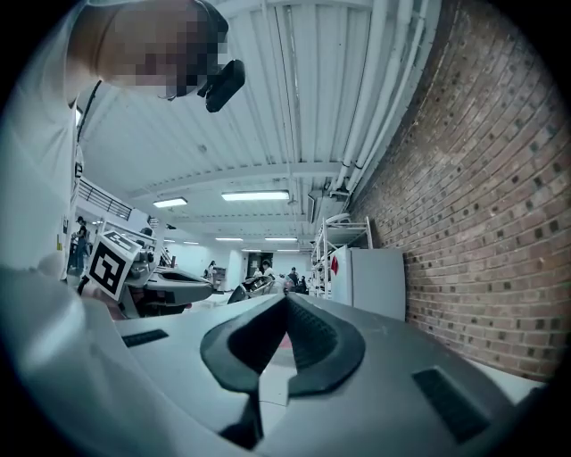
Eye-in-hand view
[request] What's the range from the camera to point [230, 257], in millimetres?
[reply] 4469 millimetres
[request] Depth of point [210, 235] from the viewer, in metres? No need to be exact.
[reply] 4.50 metres
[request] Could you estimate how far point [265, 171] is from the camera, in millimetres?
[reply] 1964 millimetres
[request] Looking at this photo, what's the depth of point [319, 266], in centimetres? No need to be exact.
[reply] 172 centimetres
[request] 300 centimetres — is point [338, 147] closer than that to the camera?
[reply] Yes
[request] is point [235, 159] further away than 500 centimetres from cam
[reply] No
